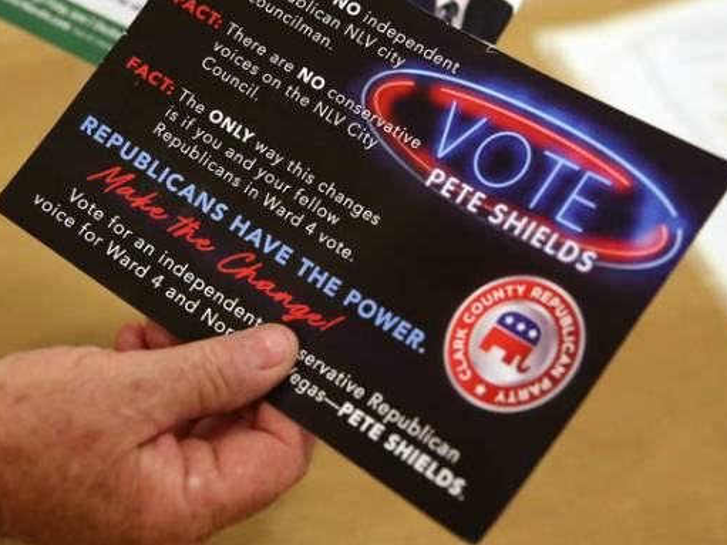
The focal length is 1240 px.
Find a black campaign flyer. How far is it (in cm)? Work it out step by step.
Location: (366, 212)
Opposite edges: (98, 70), (616, 343)
Size in the image = sqrt((616 - 98)**2 + (343 - 70)**2) = 586 px
Physical size ~ 18.0 cm
Distance from the camera = focal length * physical size / size in the image = 1240 * 18.0 / 586 = 38.1 cm
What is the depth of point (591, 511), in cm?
49.3
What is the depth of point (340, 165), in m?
0.385
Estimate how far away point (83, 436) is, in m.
0.366
